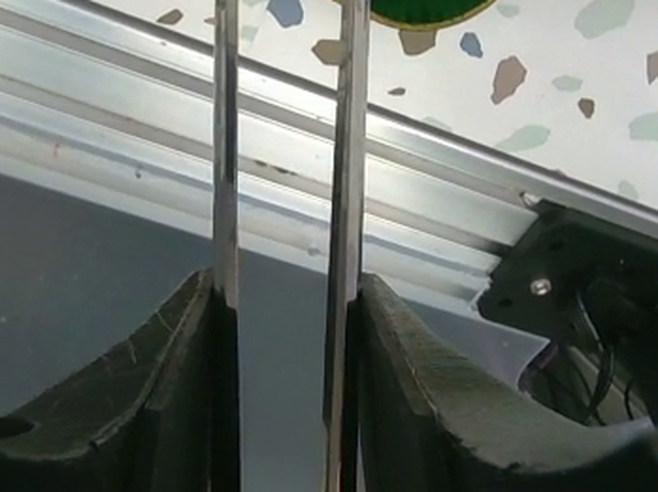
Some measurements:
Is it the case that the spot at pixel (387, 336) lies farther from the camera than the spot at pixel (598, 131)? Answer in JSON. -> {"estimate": false}
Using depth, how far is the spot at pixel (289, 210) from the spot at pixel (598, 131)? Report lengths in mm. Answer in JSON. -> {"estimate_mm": 132}
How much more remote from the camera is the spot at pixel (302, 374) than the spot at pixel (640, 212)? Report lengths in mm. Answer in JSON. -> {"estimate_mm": 70}
